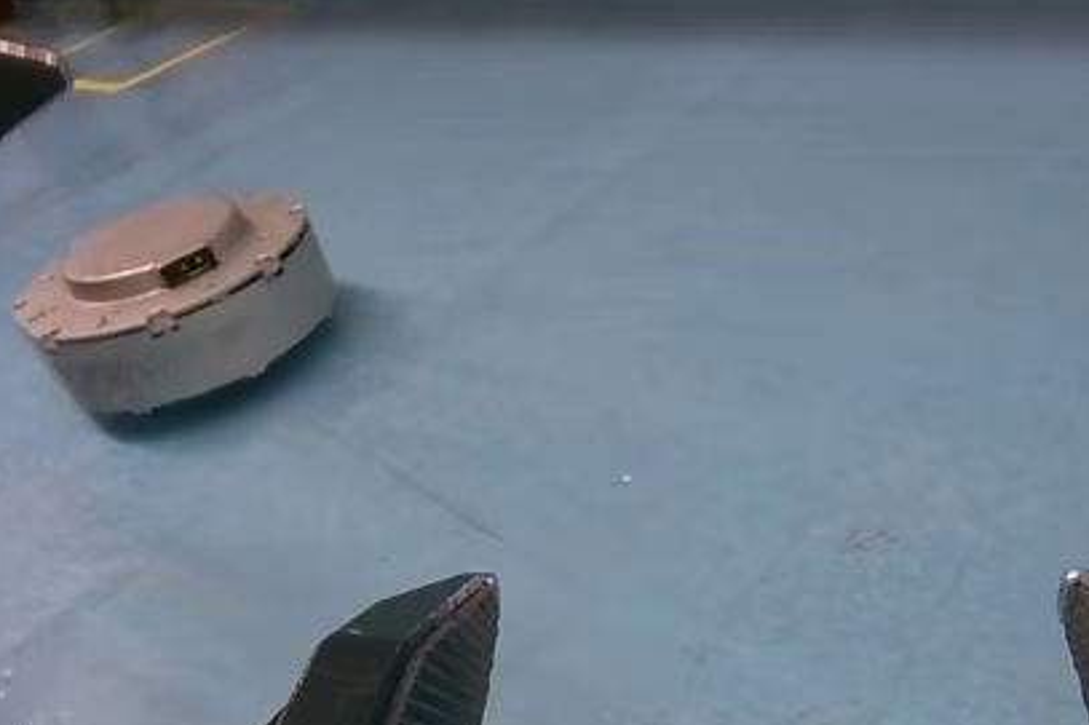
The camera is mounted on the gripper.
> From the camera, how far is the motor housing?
32.1 cm.
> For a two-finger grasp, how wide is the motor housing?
9.2 cm.
